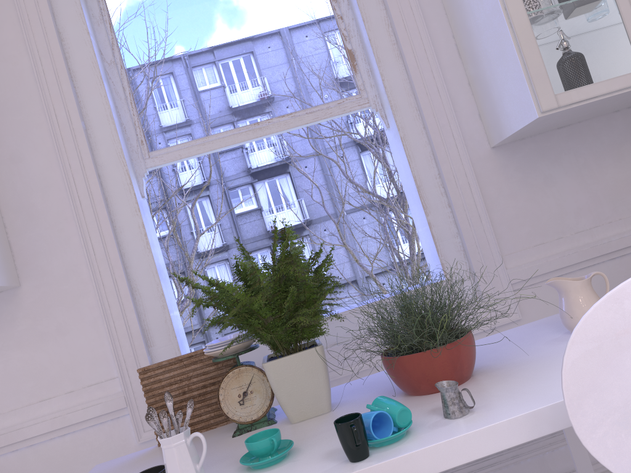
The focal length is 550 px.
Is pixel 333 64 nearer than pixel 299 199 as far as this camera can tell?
Yes

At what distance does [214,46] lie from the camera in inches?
86.9

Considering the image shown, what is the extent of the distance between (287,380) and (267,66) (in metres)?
1.34

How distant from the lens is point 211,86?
2192mm

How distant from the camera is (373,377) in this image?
1.67 meters

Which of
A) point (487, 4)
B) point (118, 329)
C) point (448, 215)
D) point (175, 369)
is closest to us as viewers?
point (175, 369)

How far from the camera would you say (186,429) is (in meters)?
1.11

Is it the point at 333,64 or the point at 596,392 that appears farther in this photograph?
the point at 333,64

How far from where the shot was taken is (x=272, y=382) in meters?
1.39

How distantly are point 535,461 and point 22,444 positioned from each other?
1.81 m

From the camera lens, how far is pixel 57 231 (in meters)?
1.96

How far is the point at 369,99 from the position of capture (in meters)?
2.22

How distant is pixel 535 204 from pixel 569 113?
1.30 feet

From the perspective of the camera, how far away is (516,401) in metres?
1.07

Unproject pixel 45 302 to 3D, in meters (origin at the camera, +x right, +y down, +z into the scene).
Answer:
(-0.95, 0.23, 1.93)

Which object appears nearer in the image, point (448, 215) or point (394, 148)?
point (448, 215)

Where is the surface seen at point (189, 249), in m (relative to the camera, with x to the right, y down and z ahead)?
(-1.22, 0.13, 5.29)

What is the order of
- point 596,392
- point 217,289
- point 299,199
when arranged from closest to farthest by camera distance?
point 596,392, point 217,289, point 299,199

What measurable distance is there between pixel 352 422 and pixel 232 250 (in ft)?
14.4

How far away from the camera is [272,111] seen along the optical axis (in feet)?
7.22

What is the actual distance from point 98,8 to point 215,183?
3.22m

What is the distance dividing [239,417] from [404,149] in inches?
46.2

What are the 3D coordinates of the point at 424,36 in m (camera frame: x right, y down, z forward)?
(0.42, -0.77, 2.10)
